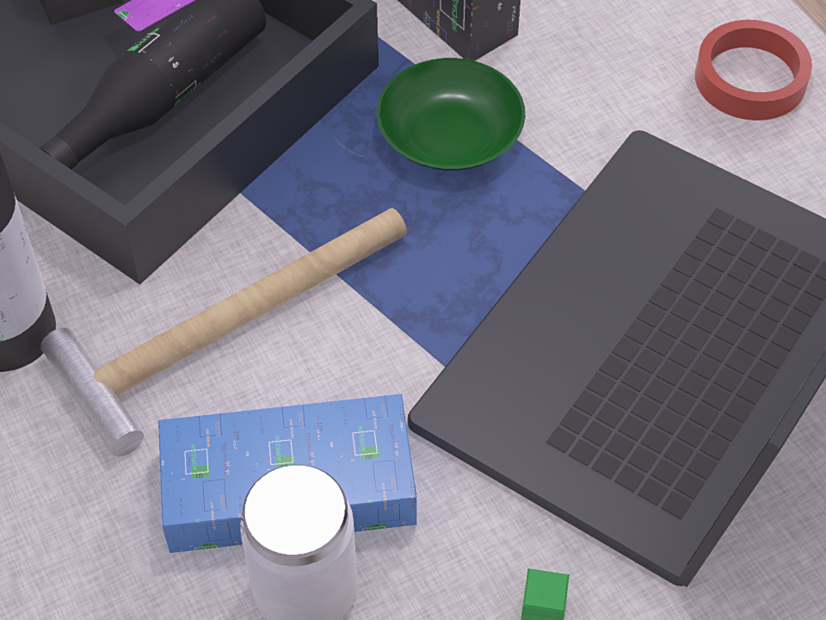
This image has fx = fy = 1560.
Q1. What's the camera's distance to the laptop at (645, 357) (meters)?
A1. 1.18 metres

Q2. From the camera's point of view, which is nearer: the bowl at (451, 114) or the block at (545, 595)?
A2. the block

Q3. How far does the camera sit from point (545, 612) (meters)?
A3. 1.05 metres

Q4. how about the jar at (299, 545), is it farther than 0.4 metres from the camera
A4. yes

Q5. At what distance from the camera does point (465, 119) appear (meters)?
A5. 1.33 metres

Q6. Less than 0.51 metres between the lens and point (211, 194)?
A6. no

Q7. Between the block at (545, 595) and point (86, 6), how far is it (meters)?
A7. 0.69 metres

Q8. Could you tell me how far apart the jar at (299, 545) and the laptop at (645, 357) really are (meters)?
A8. 0.34 metres

